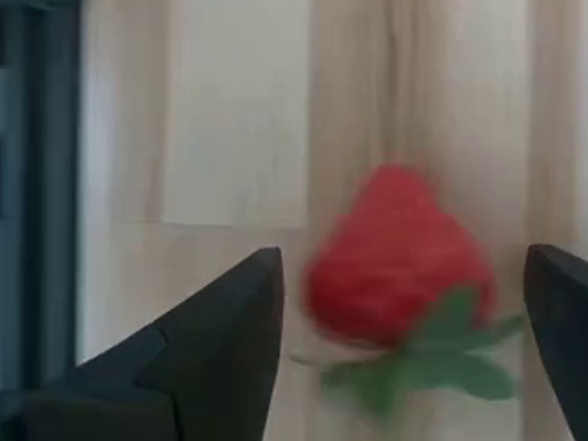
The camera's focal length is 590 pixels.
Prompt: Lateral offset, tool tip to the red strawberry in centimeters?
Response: 0.3 centimeters to the left

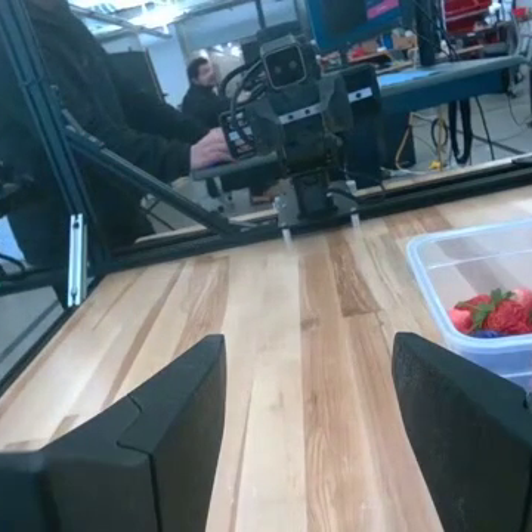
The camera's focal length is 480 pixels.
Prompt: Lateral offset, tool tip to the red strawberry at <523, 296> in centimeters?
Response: 19.2 centimeters to the right

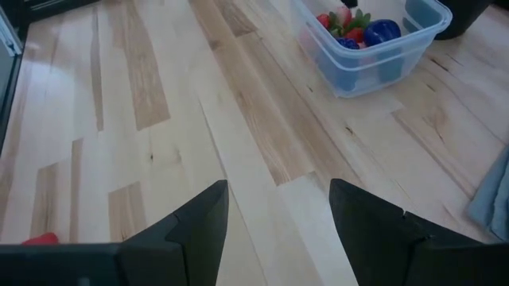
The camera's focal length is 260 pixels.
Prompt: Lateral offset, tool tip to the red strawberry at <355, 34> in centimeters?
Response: 11.6 centimeters to the right

